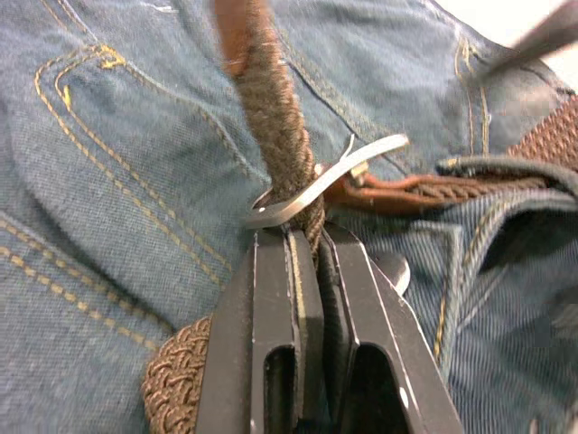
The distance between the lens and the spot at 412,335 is 61 millimetres.
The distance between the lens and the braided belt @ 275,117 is 78 millimetres.
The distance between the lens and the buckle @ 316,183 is 81 millimetres.
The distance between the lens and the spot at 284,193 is 85 millimetres.
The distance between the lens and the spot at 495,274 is 108 millimetres.
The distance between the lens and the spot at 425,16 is 241 millimetres.
